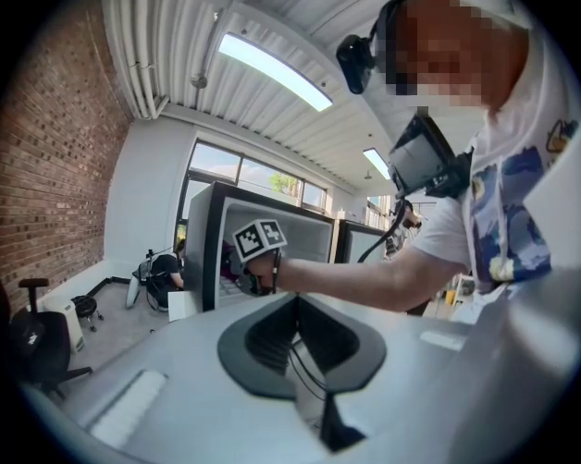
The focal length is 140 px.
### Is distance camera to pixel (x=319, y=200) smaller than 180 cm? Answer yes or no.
No.

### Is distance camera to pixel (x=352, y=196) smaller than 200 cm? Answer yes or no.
No.

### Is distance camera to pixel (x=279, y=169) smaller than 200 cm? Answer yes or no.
No.

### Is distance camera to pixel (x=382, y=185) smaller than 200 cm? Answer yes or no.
No.

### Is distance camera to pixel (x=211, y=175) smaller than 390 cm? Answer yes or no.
Yes.

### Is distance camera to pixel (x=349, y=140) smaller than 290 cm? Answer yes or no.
Yes.

